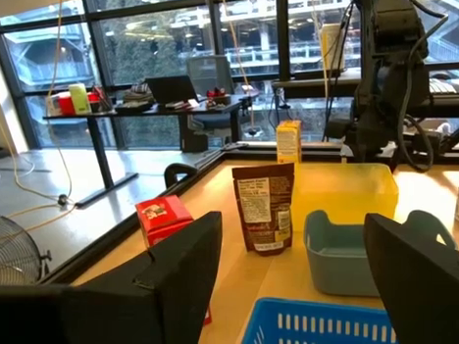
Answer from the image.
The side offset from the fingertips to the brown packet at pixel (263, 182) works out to one centimetre left.
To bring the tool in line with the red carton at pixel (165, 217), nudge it left.
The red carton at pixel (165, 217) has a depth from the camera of twenty-nine centimetres.
